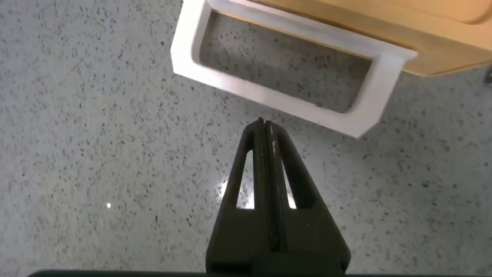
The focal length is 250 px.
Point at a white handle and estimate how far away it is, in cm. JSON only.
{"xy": [352, 122], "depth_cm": 15.8}
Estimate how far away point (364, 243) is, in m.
0.207
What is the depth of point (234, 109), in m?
0.214
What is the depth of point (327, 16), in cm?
13.3
